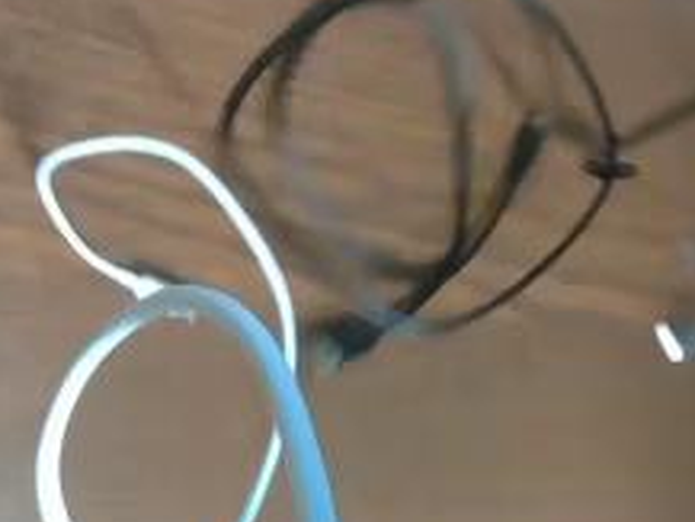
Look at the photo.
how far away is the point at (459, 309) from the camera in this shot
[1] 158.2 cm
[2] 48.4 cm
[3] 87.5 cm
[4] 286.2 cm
[2] 48.4 cm
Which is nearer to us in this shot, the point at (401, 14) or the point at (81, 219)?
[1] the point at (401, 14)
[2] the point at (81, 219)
[2] the point at (81, 219)
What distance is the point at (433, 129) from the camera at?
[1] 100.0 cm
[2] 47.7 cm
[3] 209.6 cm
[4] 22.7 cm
[2] 47.7 cm
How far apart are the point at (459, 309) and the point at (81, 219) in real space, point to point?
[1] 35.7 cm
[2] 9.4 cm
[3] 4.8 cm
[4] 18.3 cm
[4] 18.3 cm
